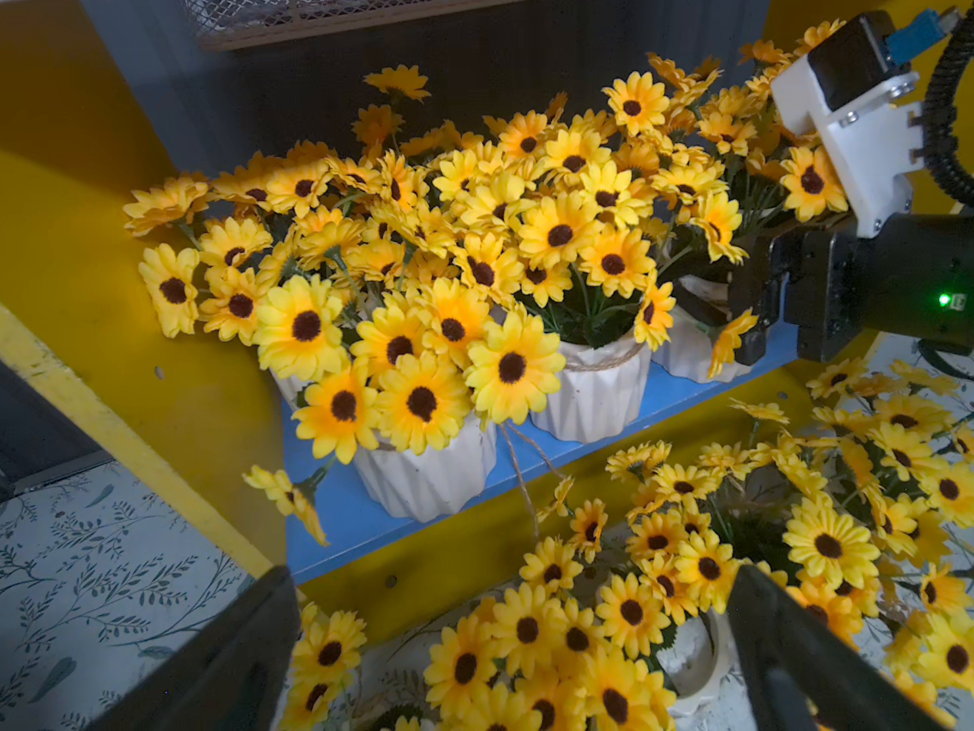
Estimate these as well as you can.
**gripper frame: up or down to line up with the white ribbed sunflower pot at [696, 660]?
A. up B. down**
B

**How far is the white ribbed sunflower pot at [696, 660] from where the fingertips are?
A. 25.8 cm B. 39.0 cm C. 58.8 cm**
A

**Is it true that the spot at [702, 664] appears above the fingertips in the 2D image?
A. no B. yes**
A

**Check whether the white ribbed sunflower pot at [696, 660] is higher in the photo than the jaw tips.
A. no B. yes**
A

